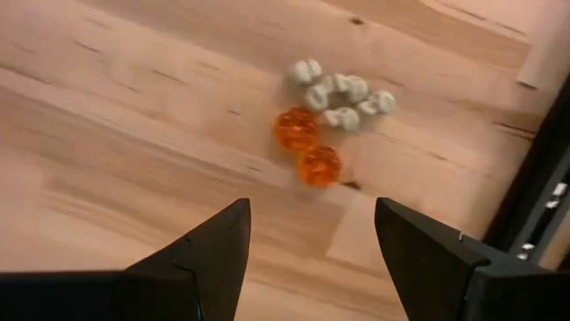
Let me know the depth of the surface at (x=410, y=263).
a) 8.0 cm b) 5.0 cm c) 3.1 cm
a
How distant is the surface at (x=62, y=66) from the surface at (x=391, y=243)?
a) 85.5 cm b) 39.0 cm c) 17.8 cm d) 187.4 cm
c
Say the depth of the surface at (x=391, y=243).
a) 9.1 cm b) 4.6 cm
a
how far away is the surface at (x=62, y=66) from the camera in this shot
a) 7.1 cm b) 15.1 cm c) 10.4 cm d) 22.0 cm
b
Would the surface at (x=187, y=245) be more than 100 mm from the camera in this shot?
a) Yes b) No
b
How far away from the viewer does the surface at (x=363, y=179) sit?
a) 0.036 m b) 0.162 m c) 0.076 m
b
